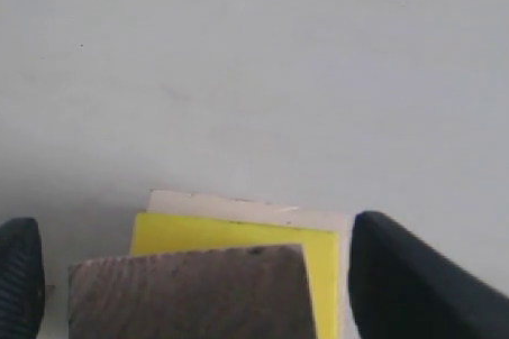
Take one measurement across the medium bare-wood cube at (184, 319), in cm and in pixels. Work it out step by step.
Physical span ≈ 4.8 cm
Edge pixels: (69, 319), (312, 319)
Span in the image = 312 − 69 = 243 px
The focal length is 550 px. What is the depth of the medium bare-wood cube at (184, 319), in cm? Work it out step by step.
Distance = focal length × physical span ÷ span in the image = 550 × 4.8 ÷ 243 = 10.9 cm
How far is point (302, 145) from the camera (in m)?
0.306
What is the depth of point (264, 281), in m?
0.109
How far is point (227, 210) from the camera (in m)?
0.223
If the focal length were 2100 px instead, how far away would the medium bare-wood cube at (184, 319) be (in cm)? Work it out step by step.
Distance = focal length × physical span ÷ span in the image = 2100 × 4.8 ÷ 243 = 41.5 cm
